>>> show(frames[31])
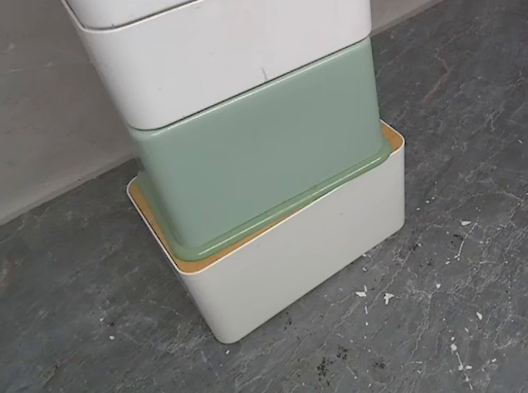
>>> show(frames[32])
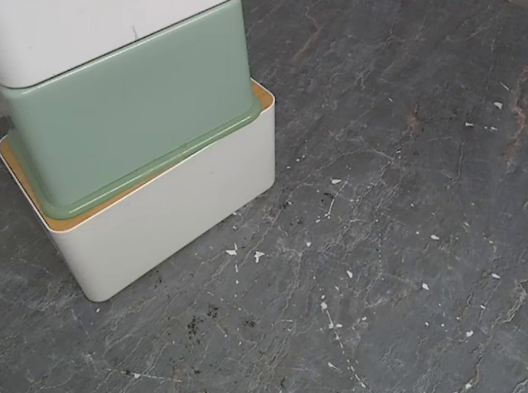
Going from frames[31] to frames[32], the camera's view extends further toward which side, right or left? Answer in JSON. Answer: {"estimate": "right"}
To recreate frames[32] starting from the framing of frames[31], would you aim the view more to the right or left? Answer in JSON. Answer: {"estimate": "right"}
